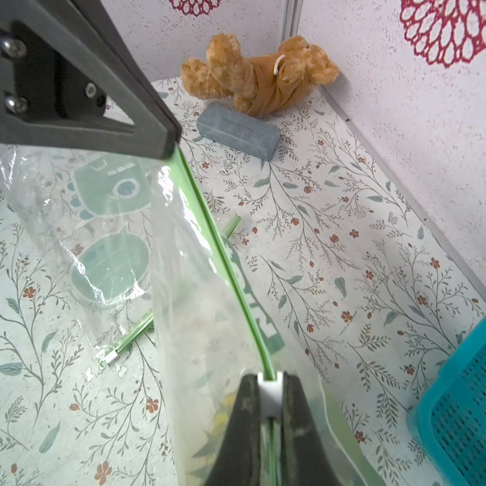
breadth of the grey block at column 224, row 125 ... 69 millimetres
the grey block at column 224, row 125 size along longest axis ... 164 millimetres
